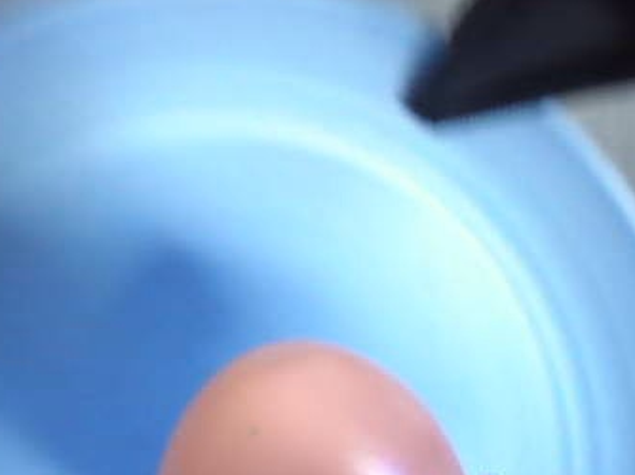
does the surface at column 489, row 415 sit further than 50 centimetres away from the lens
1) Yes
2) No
2
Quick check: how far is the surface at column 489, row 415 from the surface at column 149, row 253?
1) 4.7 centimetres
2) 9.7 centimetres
2
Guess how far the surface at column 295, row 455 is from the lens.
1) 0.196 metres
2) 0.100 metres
2
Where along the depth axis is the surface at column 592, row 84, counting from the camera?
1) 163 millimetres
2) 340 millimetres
1
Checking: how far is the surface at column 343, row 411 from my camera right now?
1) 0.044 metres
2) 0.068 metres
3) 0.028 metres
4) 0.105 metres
4
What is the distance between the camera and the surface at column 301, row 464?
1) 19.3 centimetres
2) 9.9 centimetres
2
